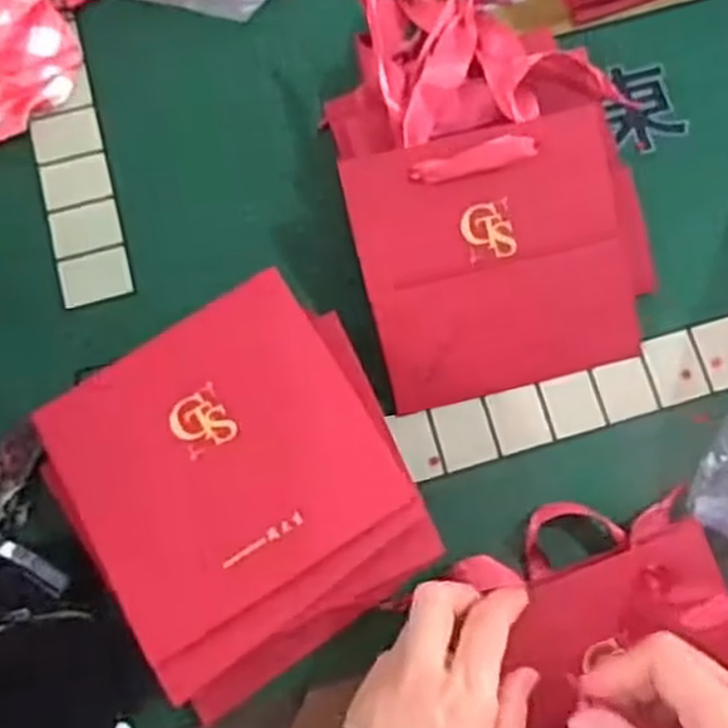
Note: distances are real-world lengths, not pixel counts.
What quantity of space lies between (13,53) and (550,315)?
13.95 inches

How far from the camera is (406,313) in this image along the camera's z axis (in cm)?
47.1

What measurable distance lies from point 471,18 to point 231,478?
279 millimetres

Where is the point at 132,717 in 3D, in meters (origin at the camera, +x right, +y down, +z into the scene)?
(-0.113, 0.177, 0.471)

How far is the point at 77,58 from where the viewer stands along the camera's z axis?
55.3 cm

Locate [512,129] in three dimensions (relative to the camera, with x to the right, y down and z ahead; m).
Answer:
(0.079, -0.123, 0.452)

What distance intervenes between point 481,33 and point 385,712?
349 millimetres

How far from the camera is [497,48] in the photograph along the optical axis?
0.48 meters

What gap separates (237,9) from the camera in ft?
1.80

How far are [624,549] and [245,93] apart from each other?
1.214ft

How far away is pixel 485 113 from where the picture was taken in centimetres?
46.3

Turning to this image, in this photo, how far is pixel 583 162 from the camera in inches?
17.79

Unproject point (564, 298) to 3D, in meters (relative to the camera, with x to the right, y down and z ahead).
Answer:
(0.111, -0.037, 0.475)

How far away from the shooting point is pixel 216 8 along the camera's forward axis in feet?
1.82

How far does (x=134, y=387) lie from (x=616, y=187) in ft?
0.88

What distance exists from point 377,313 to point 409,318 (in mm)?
18

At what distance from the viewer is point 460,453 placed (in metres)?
0.48

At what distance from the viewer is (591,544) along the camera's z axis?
473 mm
